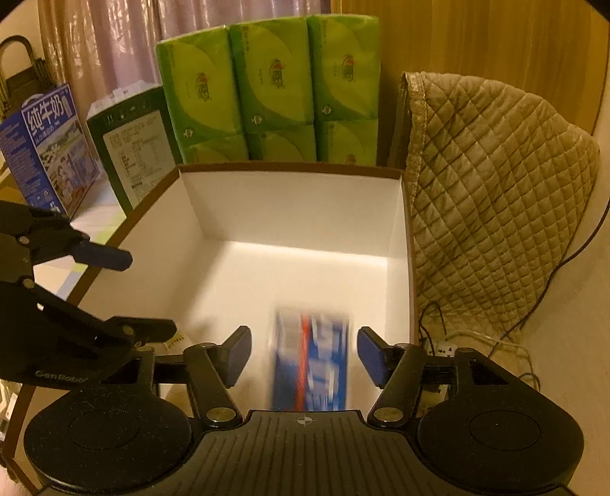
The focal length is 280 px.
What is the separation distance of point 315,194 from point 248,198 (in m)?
0.08

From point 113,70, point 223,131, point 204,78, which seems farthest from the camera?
point 113,70

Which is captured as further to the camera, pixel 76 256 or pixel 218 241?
pixel 218 241

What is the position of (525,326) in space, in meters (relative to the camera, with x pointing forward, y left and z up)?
(0.553, -0.563, -0.156)

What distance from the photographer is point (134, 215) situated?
0.24m

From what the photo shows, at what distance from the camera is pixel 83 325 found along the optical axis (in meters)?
0.10

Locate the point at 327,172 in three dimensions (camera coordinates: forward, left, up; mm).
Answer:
(267, -22, 89)

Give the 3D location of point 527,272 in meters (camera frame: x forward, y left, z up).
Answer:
(0.464, -0.465, -0.017)

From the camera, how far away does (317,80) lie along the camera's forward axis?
0.27m

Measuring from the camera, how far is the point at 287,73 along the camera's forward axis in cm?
26.0

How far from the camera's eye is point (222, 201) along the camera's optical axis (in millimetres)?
318

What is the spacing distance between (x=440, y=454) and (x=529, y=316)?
2.409ft

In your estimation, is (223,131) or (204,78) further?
(223,131)

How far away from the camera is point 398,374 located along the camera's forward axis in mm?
76

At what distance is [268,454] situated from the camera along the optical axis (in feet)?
0.15

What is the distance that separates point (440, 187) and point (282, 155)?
0.25 metres

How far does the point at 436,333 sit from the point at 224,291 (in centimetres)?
49.6

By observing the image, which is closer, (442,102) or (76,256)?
(76,256)

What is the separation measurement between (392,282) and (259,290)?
143 mm

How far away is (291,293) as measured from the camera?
1.015 ft

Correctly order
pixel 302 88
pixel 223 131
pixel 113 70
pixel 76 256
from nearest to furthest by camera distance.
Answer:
1. pixel 76 256
2. pixel 302 88
3. pixel 223 131
4. pixel 113 70

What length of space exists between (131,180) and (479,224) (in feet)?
1.91

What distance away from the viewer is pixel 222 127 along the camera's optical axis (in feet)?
0.96
